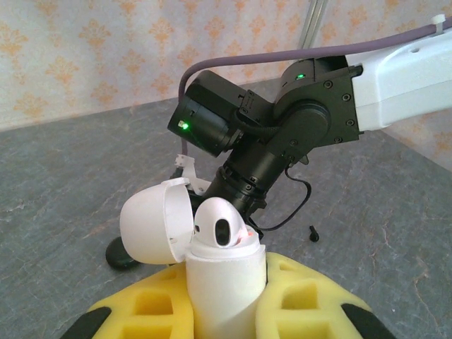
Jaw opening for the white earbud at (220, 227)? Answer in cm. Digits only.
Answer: 1.3
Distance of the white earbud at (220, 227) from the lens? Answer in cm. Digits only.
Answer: 6.6
